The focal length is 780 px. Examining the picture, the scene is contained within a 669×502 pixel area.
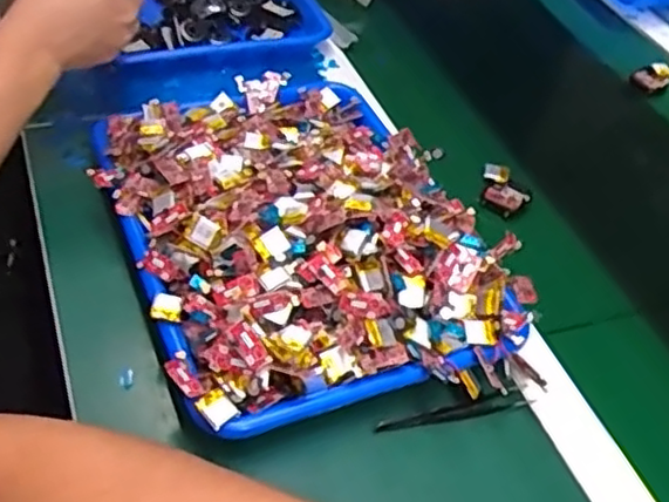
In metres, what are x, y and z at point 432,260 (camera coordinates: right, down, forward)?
(0.067, 0.007, 0.537)

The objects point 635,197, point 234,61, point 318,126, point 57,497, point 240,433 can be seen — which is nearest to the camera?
point 57,497

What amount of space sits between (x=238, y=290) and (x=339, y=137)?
0.182 meters

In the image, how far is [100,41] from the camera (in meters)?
0.598

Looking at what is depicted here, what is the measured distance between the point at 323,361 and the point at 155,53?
390 millimetres

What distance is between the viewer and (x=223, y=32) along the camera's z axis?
817mm

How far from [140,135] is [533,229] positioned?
37.4 centimetres

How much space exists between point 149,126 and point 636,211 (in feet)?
3.381

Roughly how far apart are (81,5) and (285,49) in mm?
261

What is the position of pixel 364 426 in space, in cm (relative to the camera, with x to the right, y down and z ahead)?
(2.0, 11.4, 51.2)

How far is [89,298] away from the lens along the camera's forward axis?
60.8 centimetres

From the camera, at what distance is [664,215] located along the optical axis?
1363 mm

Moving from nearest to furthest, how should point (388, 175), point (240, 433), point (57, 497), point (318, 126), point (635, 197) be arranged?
1. point (57, 497)
2. point (240, 433)
3. point (388, 175)
4. point (318, 126)
5. point (635, 197)

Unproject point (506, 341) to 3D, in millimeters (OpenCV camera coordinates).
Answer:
(116, 61, 530)

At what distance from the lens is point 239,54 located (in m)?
0.779

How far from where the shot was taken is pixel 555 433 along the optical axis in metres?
0.544

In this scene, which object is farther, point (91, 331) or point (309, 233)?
point (91, 331)

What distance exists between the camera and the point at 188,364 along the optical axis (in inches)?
19.51

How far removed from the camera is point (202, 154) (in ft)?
1.939

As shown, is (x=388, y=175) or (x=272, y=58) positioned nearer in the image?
(x=388, y=175)

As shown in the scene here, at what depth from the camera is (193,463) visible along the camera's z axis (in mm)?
420

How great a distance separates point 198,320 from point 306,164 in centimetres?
15.3

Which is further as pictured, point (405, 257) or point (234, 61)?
point (234, 61)
